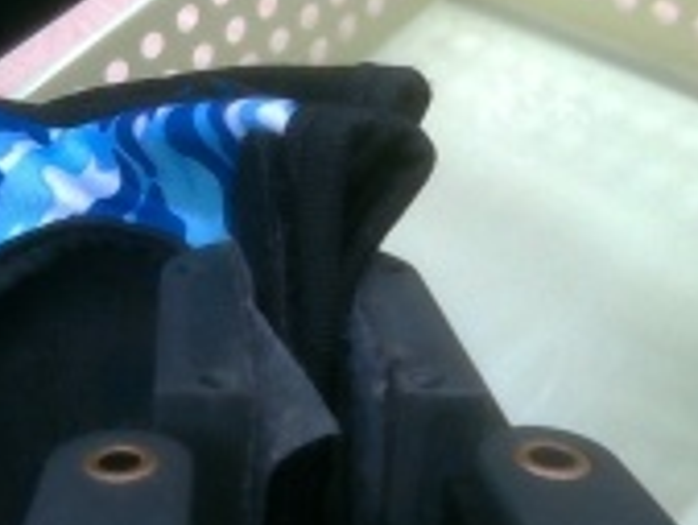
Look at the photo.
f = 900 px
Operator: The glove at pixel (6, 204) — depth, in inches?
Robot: About 4.4 inches
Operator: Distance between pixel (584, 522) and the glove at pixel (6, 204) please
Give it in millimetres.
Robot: About 80 millimetres
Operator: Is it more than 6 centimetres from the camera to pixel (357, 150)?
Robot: Yes
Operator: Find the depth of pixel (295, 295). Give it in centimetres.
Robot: About 9.2 centimetres
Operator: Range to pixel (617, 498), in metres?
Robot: About 0.069 metres
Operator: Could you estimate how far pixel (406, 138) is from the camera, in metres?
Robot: About 0.098 metres
